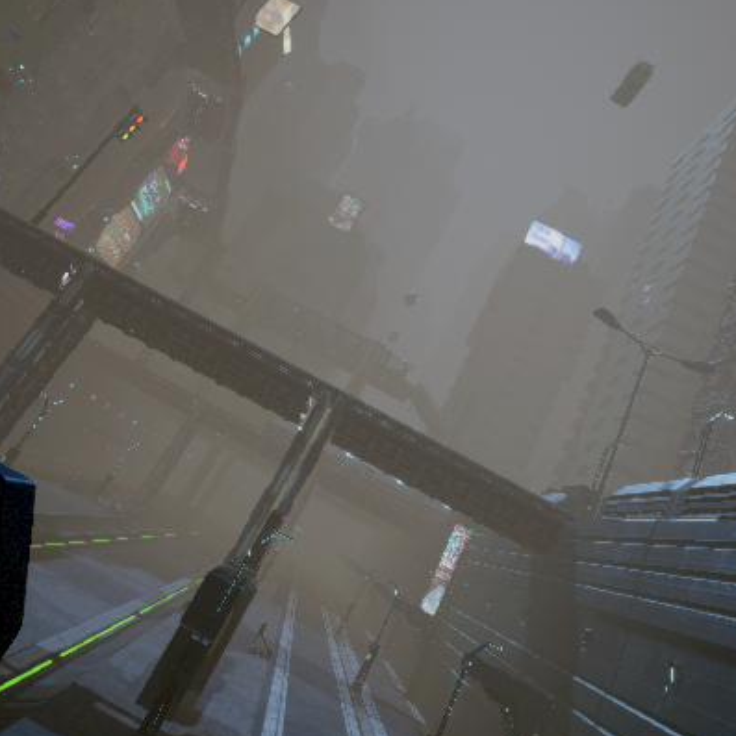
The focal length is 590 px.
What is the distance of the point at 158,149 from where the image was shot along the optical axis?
6255cm

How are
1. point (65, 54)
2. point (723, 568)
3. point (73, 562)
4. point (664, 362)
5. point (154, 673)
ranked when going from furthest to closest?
point (664, 362), point (65, 54), point (73, 562), point (154, 673), point (723, 568)

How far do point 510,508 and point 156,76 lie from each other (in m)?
50.6

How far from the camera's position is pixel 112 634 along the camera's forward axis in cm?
2574

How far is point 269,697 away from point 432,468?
1146 centimetres

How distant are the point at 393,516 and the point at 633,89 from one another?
45.5m

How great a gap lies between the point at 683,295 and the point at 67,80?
6831 cm

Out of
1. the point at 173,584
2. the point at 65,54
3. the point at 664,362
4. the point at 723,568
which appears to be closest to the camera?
the point at 723,568

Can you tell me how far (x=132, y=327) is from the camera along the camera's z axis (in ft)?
98.0

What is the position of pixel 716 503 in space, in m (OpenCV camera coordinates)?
(11.53, 4.39, 19.19)

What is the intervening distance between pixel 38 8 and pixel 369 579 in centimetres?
6219

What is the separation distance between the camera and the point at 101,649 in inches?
930

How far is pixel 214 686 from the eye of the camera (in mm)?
22507

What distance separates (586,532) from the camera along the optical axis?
26.3 meters

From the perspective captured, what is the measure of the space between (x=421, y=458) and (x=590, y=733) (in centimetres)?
1295

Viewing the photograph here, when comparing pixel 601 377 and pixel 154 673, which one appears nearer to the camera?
pixel 154 673

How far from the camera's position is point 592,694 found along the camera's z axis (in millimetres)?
20403

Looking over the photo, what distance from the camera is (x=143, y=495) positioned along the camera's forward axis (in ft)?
201

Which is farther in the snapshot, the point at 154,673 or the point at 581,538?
the point at 581,538

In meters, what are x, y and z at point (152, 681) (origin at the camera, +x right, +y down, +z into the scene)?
(-5.90, 8.64, 17.92)

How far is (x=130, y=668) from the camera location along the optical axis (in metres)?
20.2

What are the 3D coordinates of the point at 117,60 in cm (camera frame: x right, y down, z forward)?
(-2551, -3184, 6041)

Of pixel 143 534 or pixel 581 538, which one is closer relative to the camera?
pixel 581 538
